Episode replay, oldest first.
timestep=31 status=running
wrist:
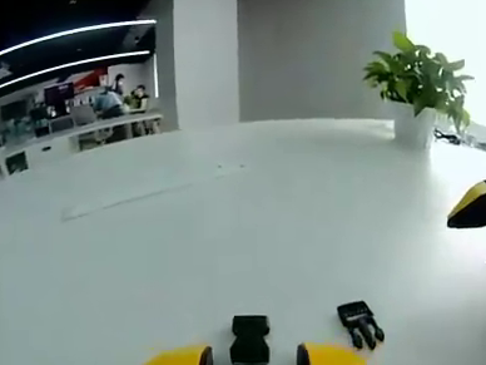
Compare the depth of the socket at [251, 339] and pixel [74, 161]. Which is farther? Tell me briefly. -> Pixel [74, 161] sits farther back.
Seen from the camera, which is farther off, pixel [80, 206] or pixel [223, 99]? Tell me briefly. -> Pixel [223, 99], it's more distant.
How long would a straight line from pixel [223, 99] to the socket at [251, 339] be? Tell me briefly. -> About 2.857 metres.
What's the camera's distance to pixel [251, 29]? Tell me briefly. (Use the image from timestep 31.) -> Its depth is about 3.148 metres.
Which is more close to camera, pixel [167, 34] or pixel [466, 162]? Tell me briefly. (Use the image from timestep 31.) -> Pixel [466, 162] is closer to the camera.
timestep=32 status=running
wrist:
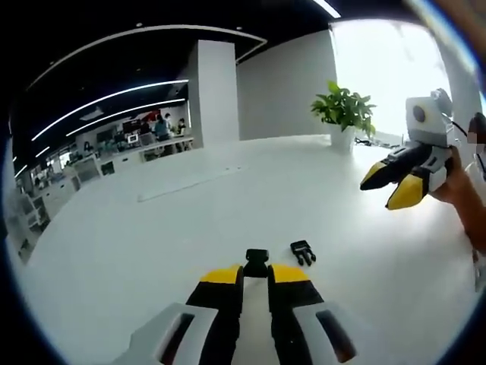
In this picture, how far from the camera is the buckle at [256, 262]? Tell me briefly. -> Around 0.124 metres.
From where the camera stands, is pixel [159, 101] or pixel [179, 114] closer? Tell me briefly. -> Should be pixel [159, 101].
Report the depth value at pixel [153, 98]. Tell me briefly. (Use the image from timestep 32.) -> Around 3.563 metres.
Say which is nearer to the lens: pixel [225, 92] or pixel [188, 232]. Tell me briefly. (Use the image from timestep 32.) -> Pixel [188, 232] is closest.
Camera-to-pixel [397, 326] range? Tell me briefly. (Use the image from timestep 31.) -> It's about 0.116 metres away.
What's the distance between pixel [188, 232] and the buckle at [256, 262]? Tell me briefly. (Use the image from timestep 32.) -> approx 0.109 metres
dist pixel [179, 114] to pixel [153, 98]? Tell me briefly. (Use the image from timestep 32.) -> Best guess: 1.019 metres.
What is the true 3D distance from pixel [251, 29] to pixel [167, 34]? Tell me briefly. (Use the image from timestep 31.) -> That's roughly 1.237 metres.
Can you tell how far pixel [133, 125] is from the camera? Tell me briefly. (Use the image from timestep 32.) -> Roughly 3.167 metres from the viewpoint.
